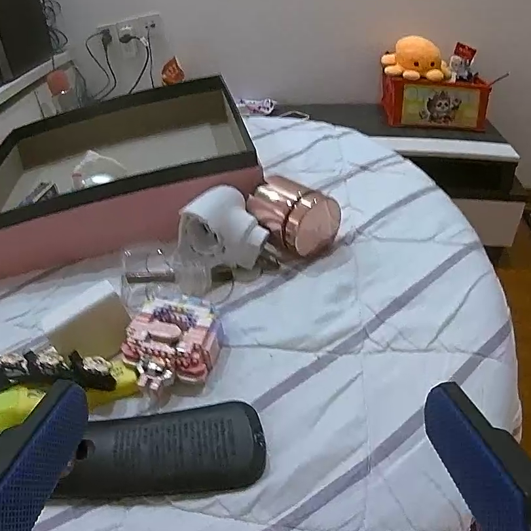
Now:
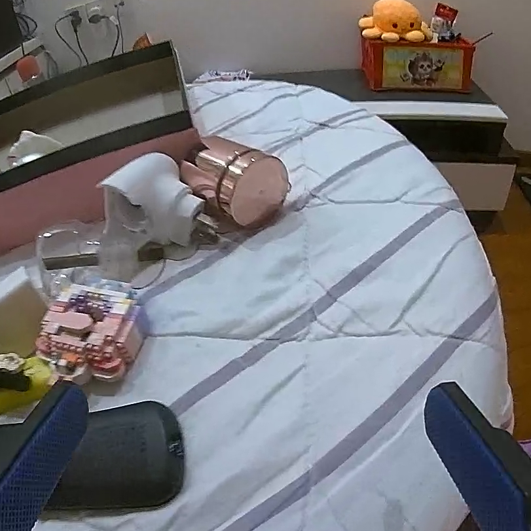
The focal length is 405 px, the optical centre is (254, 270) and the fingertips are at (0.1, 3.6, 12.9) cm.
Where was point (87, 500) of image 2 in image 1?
[174, 486]
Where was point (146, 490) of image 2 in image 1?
[232, 475]
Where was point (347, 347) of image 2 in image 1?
[394, 360]
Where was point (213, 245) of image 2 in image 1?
[274, 271]
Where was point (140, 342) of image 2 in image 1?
[218, 351]
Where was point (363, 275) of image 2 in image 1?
[405, 302]
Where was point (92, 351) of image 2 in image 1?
[181, 357]
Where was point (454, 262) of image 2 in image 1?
[477, 294]
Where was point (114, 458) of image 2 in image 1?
[201, 449]
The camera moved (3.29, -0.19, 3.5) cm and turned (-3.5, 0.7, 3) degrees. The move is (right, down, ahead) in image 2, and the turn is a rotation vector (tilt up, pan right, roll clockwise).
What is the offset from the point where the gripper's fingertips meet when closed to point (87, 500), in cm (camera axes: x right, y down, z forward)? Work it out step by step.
In image 1: (174, 486)
Lens distortion: too large to triangulate
Estimated depth ≈ 12.3 cm
Right of the camera ≈ -6.2 cm
Down from the camera ≈ 8.5 cm
Offset = (right, down, depth) - fingertips = (-6.2, 8.5, 12.3) - (0.1, 3.6, 12.9) = (-6.3, 4.9, -0.6) cm
Between the fingers? no
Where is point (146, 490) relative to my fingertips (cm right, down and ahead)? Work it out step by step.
In image 1: (232, 475)
Lens distortion: too large to triangulate
Estimated depth ≈ 12.5 cm
Right of the camera ≈ -3.9 cm
Down from the camera ≈ 7.8 cm
Offset = (right, down, depth) - fingertips = (-3.9, 7.8, 12.5) - (0.1, 3.6, 12.9) = (-4.0, 4.2, -0.4) cm
Between the fingers? no
